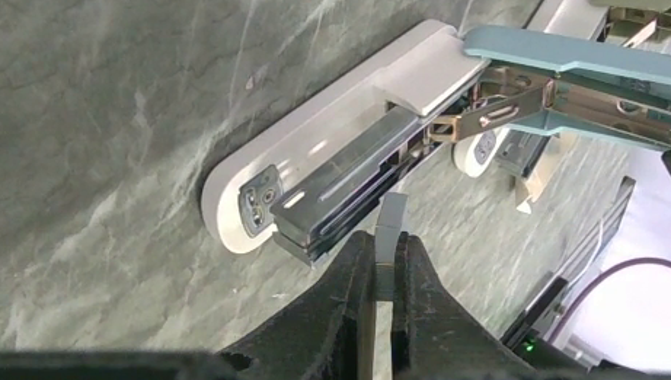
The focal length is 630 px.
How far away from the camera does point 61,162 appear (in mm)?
134

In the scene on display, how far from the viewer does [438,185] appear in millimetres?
281

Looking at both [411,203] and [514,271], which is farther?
[514,271]

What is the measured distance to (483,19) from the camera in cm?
24.1

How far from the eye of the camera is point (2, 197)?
5.07 inches

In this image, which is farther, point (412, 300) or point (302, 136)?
point (302, 136)

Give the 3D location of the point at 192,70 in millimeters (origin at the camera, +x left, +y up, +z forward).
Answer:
(32, 27, 148)

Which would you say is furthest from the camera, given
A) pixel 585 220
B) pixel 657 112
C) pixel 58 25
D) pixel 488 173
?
pixel 585 220

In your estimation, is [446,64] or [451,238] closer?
[446,64]

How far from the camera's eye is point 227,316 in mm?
205

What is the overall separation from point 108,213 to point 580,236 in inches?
21.61

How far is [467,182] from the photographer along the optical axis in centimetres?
30.7

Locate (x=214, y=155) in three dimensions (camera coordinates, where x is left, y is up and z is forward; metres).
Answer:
(0.030, 0.009, 0.167)

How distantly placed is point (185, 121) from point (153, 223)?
0.089 ft

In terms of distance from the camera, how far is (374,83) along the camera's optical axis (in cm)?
18.8

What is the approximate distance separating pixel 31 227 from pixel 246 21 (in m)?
0.065

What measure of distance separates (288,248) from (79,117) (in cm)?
6.0

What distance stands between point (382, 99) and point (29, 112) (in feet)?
0.313

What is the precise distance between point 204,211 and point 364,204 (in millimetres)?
42

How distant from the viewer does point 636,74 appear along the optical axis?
0.173m

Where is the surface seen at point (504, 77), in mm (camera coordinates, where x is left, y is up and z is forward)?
(-54, 35, 193)

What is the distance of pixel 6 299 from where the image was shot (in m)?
0.141

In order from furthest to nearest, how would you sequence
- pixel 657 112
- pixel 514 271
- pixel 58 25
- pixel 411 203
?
pixel 514 271 > pixel 411 203 > pixel 657 112 > pixel 58 25
